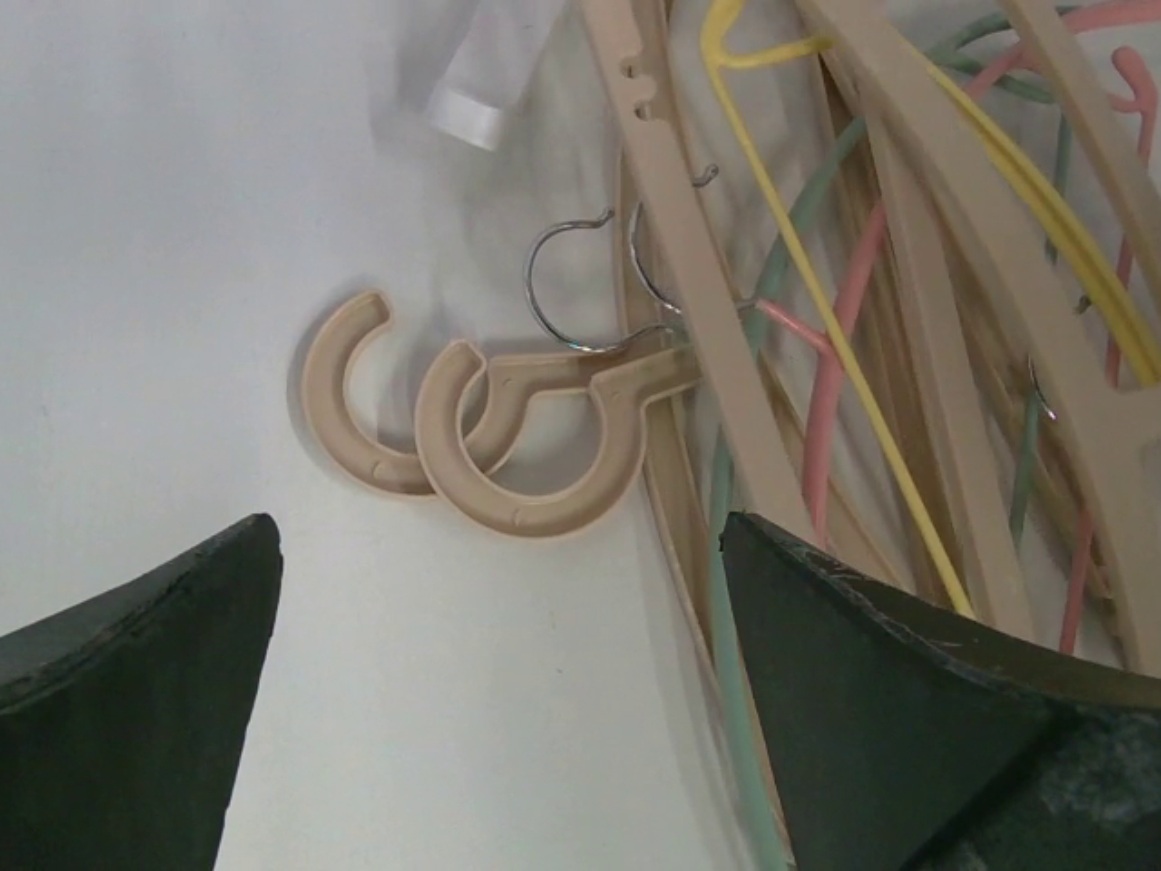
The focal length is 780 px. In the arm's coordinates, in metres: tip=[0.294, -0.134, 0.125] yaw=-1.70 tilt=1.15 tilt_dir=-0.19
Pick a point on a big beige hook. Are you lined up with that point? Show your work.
Big beige hook: pixel (652, 376)
Spot straight below the gripper: (459, 583)
Error right in the image ≈ 0.069 m
Error up in the image ≈ 0.075 m
Image right, in the arm's axes = (cos(yaw), sin(yaw)) = (cos(-1.70), sin(-1.70)) = (-0.129, -0.992)
Image up, in the arm's axes = (-sin(yaw), cos(yaw)) = (0.992, -0.129)
Move = error right * image right + error up * image up = 0.069 * (-0.129, -0.992) + 0.075 * (0.992, -0.129) = (0.065, -0.078) m
Goal = tip + move = (0.294, -0.134) + (0.065, -0.078) = (0.359, -0.212) m
Distance to move = sqrt(0.065^2 + (-0.078)^2) = 0.102 m
Lined up (within 0.02 m)? 0.102 >= 0.02, so no
